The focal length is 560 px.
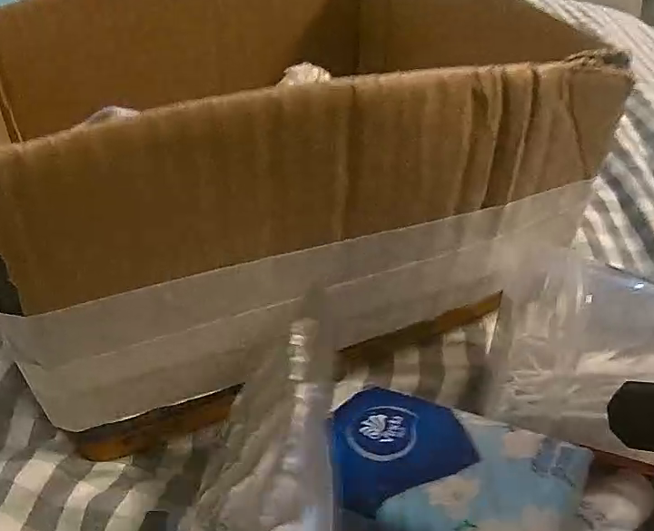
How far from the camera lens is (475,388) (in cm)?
18.9

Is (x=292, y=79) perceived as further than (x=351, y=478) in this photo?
Yes

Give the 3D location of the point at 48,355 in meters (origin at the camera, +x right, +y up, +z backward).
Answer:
(-0.065, -0.020, -0.119)

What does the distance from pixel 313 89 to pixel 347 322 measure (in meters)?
0.074

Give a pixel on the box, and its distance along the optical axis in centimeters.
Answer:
(277,165), 11.8 centimeters

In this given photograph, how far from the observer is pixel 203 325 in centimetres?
13.6

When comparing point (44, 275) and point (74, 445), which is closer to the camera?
point (44, 275)

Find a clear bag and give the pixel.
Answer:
[277, 492]

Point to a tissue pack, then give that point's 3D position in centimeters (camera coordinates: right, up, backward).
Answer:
(459, 492), at (3.1, -4.8, -11.4)

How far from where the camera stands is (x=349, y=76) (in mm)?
323

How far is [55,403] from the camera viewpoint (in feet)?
0.431

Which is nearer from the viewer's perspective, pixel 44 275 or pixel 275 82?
pixel 44 275

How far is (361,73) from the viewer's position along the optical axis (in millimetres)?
322

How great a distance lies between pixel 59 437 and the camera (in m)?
0.148

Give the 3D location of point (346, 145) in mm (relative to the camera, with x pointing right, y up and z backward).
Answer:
(5, 27, -124)

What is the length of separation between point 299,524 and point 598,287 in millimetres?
117

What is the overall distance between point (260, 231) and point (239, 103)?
32mm

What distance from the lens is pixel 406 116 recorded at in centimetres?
12.7

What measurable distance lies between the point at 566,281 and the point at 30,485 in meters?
0.168

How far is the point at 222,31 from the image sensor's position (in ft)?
0.887
